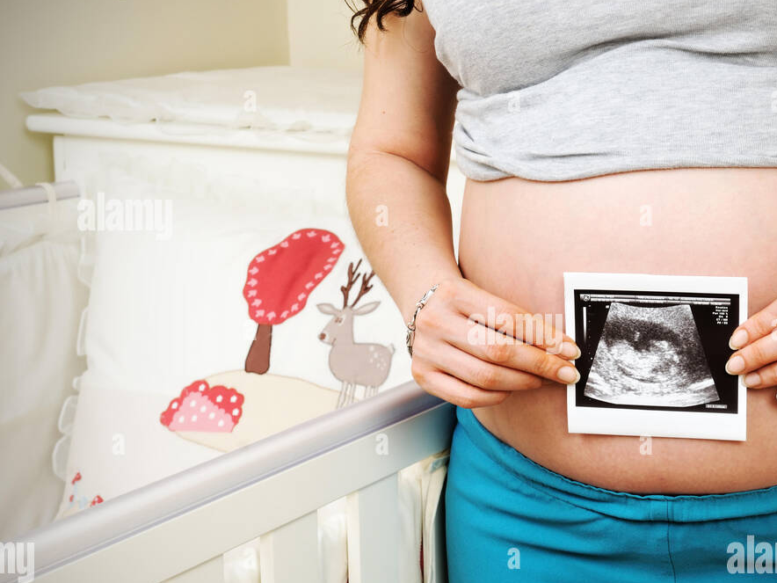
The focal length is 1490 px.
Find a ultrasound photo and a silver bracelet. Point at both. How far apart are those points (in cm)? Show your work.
Ultrasound photo: at (655, 354), depth ≈ 100.4 cm
Silver bracelet: at (413, 317), depth ≈ 107.1 cm
Difference in the image plane ≈ 16.9 cm
Depth difference = 107.1 - 100.4 = 6.7 cm
Distance = √(difference in the image plane² + depth difference²) = √(16.9² + 6.7²) = 18.2 cm
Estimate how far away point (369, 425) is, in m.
1.16
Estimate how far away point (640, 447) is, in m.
1.02
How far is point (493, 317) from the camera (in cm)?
101.8
